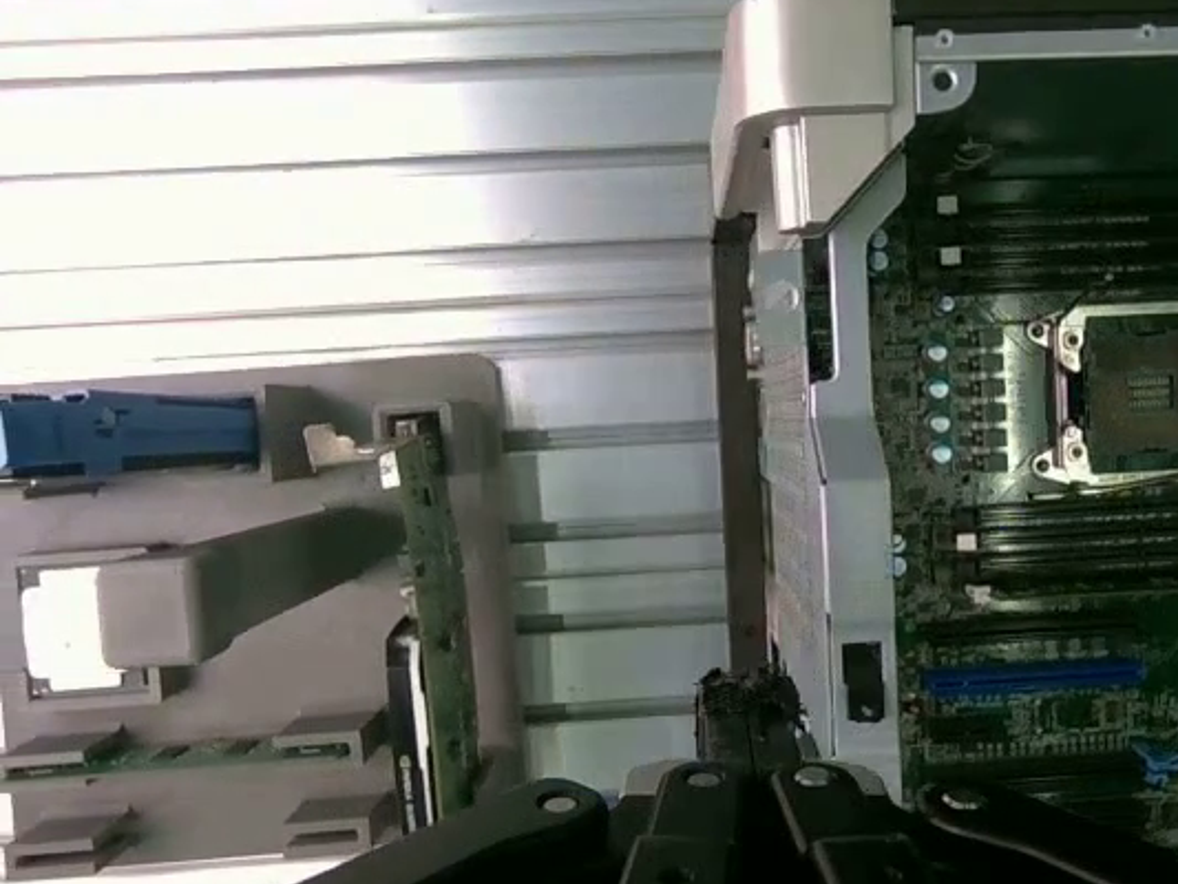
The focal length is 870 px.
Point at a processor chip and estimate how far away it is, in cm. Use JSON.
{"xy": [1152, 394], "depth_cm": 36.2}
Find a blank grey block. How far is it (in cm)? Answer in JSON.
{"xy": [173, 608], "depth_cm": 22.8}
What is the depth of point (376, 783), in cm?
37.0
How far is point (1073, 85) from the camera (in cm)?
23.5
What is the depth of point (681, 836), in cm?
9.5
